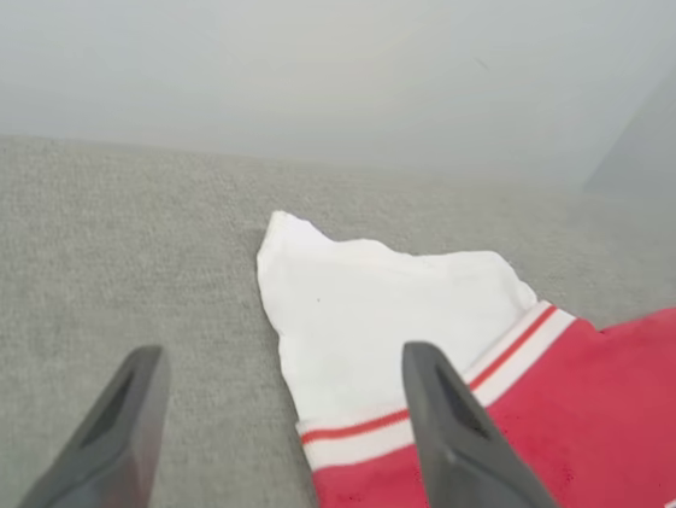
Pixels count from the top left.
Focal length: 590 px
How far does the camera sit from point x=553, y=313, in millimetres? 321 millimetres
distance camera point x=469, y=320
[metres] 0.303 metres
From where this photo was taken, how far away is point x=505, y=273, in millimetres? 332 millimetres
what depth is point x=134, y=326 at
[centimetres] 24.5 centimetres
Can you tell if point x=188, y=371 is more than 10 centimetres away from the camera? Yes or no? yes
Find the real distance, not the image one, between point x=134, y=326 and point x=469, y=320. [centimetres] 16.2 centimetres
